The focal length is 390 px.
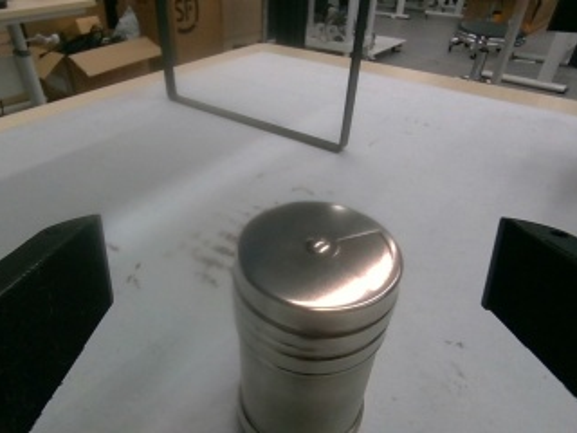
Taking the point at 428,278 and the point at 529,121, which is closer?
the point at 428,278

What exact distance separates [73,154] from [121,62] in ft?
6.445

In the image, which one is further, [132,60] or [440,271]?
[132,60]

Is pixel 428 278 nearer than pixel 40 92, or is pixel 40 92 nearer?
pixel 428 278

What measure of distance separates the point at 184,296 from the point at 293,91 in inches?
12.00

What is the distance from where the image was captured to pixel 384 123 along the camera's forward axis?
362 mm

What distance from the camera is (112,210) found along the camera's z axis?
0.234 m

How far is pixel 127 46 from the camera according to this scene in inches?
80.66

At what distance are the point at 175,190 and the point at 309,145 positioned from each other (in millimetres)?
118

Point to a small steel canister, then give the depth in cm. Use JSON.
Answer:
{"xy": [316, 316], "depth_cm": 8.1}

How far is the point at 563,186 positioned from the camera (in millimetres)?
285

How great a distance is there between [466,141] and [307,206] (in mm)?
275

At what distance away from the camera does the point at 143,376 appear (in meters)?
0.148

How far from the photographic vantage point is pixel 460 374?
0.160m

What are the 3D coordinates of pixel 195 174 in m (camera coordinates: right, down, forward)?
(-0.066, -0.030, 0.274)

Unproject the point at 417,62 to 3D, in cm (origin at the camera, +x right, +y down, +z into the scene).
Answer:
(93.9, -113.5, 296.1)

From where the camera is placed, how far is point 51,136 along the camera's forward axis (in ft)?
1.029

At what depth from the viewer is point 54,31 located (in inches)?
79.32
